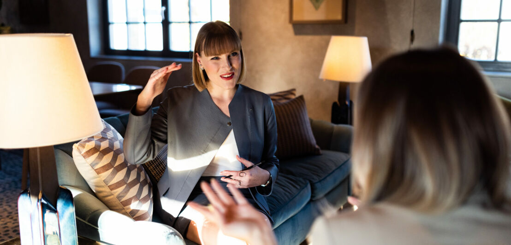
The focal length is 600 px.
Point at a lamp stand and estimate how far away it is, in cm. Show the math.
Pixel: (342, 106)
Edge pixels: (341, 123), (344, 82)
Size in pixels = √((344 − 341)² + (123 − 82)²) = 41 px
Actual size ≈ 25.9 cm
Distance from the camera = focal length × actual size ÷ size in pixels = 600 × 25.9 ÷ 41 = 379.0 cm
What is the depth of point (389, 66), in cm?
142.7
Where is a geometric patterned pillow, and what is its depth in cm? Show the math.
Pixel: (114, 174)
Edge pixels: (86, 137), (149, 220)
Size in pixels = √((149 − 86)² + (220 − 137)²) = 104 px
Actual size ≈ 38.2 cm
Distance from the camera = focal length × actual size ÷ size in pixels = 600 × 38.2 ÷ 104 = 220.4 cm
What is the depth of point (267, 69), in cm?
438.8
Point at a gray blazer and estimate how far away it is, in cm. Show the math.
Pixel: (203, 140)
Edge pixels: (123, 149), (275, 129)
Size in pixels = √((275 − 123)² + (149 − 129)²) = 153 px
Actual size ≈ 58.6 cm
Distance from the camera = focal length × actual size ÷ size in pixels = 600 × 58.6 ÷ 153 = 229.8 cm
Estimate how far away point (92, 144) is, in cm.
216.4
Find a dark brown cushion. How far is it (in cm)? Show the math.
Pixel: (294, 130)
Edge pixels: (289, 100), (298, 155)
Size in pixels = √((298 − 289)² + (155 − 100)²) = 56 px
Actual size ≈ 29.9 cm
Distance from the camera = focal length × actual size ÷ size in pixels = 600 × 29.9 ÷ 56 = 320.4 cm
